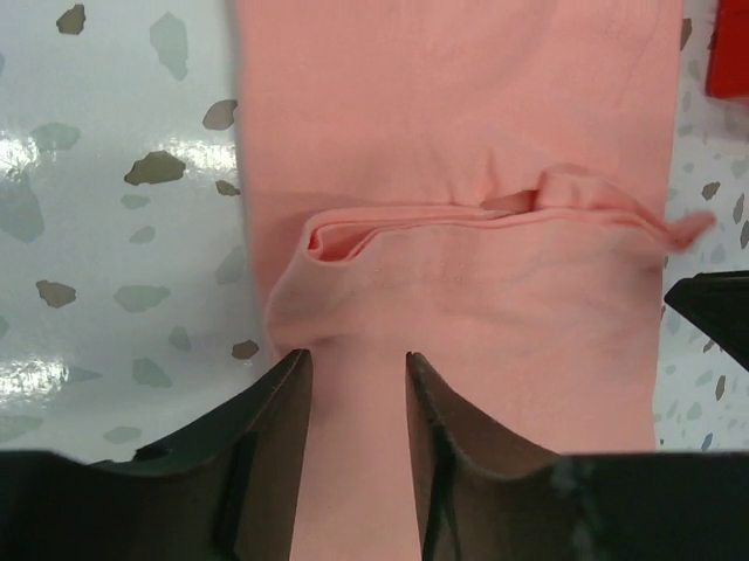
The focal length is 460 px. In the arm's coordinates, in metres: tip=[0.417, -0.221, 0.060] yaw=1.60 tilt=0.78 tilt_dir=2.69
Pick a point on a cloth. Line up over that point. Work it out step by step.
Cloth: at (457, 158)
Going straight down, the gripper lands at: (325, 334)
Gap right in the image ≈ 0.058 m
Gap up in the image ≈ 0.069 m
Image right, in the arm's axes = (cos(yaw), sin(yaw)) = (cos(1.60), sin(1.60)) = (-0.029, 1.000)
Image up, in the arm's axes = (-sin(yaw), cos(yaw)) = (-1.000, -0.029)
Move = gap right · image right + gap up · image up = 0.058 · (-0.029, 1.000) + 0.069 · (-1.000, -0.029) = (-0.071, 0.056) m
New position = tip + move = (0.417, -0.221) + (-0.071, 0.056) = (0.346, -0.165) m
Length of the move = √((-0.071)² + 0.056²) = 0.090 m
Lined up before moving (within 0.02 m)? 0.090 ≥ 0.02, so no
